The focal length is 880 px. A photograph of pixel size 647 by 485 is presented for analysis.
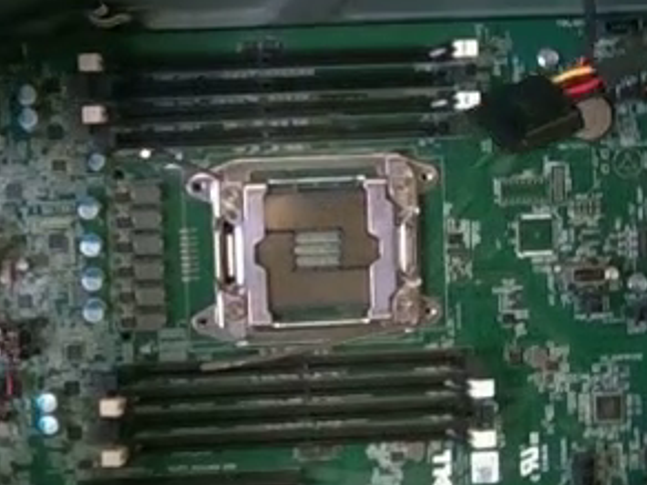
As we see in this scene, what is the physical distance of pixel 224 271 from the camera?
0.355m

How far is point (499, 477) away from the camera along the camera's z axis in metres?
0.383

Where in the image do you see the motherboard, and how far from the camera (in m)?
[528,260], 0.381 m

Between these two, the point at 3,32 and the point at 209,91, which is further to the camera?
the point at 209,91

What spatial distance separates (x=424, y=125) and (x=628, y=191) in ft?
0.297

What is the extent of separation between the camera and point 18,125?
1.117 feet

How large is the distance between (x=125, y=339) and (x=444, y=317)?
133mm

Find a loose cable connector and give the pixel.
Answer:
(541, 109)

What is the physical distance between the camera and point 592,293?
38.6 centimetres

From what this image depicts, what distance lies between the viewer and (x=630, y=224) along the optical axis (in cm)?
38.8

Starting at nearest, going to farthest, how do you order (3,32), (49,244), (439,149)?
(3,32)
(49,244)
(439,149)

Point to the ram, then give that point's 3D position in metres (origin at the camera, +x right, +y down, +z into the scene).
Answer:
[284,430], at (-0.017, 0.078, 0.365)

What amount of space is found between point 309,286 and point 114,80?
0.115m

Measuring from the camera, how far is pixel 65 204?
34.5cm

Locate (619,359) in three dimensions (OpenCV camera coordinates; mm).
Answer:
(121, 49, 390)

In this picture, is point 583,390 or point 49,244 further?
point 583,390

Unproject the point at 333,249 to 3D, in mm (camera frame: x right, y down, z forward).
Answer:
(3, 3, 365)

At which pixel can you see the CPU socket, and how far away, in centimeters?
(317, 244), 36.3 centimeters

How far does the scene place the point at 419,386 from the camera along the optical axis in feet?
1.222

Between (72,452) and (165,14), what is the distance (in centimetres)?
18.3

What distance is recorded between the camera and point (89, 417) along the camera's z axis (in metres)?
0.352
